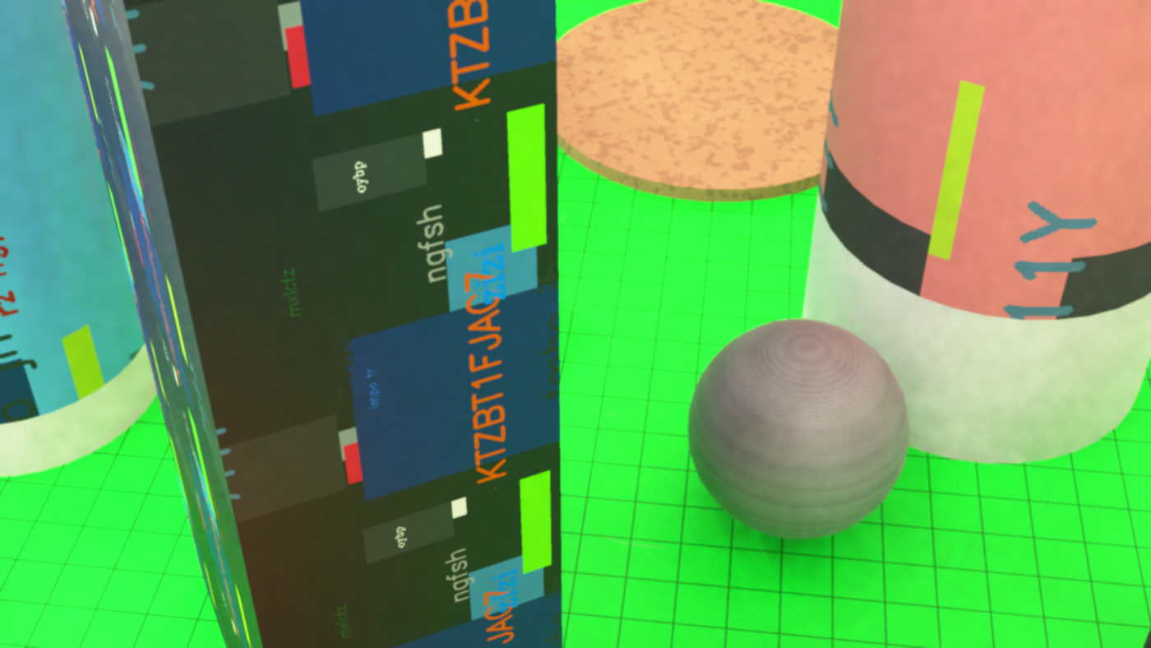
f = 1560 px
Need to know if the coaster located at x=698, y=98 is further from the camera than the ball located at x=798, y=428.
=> Yes
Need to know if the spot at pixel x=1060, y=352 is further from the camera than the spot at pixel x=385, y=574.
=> Yes
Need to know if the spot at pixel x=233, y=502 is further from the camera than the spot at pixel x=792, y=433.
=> No
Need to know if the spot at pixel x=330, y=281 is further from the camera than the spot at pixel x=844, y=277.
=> No
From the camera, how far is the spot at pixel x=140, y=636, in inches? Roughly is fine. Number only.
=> 12
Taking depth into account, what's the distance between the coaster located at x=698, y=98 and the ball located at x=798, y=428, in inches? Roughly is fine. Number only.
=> 6
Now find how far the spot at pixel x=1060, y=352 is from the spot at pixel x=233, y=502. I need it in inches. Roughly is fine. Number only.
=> 7
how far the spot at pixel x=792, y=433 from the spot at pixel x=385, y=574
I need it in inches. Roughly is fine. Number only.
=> 4
